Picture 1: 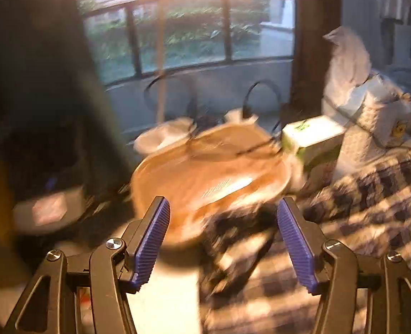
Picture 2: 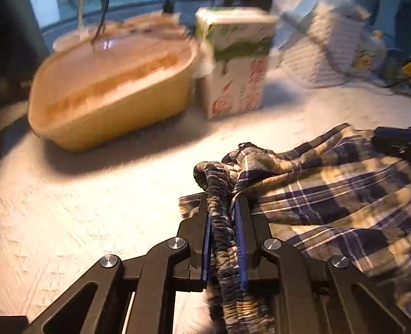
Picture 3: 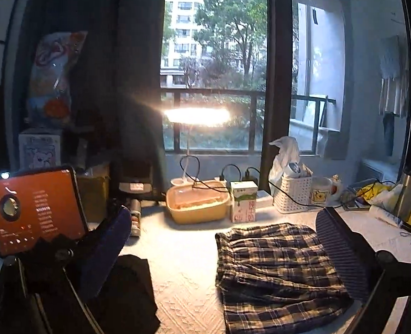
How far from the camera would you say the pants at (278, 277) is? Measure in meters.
0.34

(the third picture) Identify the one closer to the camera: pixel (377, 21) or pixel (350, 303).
pixel (350, 303)

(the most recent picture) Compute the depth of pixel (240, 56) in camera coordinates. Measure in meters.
0.71

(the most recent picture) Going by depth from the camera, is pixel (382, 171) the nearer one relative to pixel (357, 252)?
No.

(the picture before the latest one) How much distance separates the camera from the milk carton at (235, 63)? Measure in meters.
0.18

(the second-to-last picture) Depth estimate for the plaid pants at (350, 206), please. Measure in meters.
0.14

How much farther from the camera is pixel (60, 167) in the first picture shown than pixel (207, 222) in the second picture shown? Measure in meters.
0.08

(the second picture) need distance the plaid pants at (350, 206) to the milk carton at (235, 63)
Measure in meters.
0.16

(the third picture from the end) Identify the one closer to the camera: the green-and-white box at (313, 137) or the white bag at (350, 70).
green-and-white box

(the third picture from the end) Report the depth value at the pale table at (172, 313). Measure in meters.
0.18

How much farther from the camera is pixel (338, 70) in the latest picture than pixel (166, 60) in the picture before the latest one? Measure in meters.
1.78

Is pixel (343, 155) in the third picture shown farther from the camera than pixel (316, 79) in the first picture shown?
Yes.

